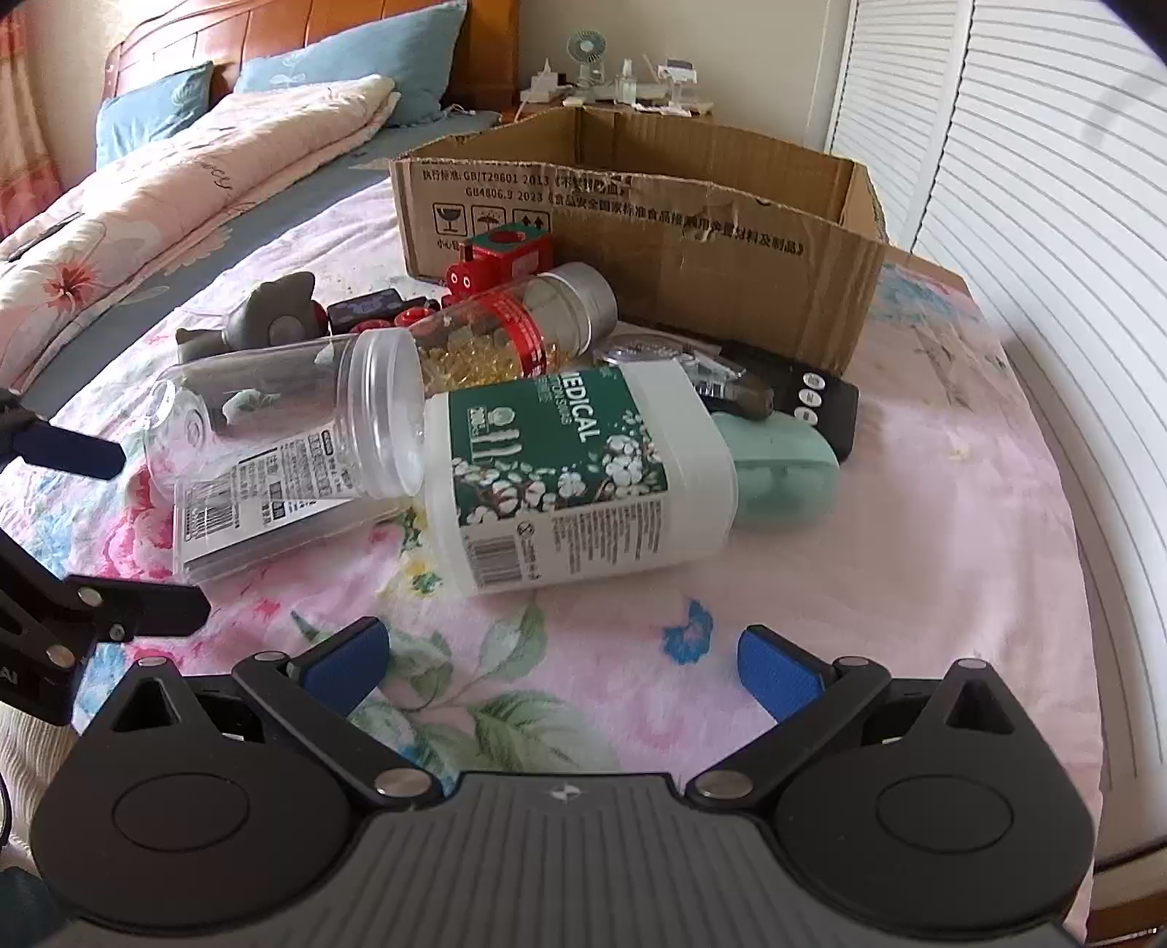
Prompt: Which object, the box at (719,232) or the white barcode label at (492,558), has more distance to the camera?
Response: the box

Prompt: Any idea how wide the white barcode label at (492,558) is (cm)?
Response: 1.3cm

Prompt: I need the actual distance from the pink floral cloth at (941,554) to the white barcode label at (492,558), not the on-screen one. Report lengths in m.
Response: 0.166m

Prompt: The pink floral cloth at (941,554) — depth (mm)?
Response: 171mm

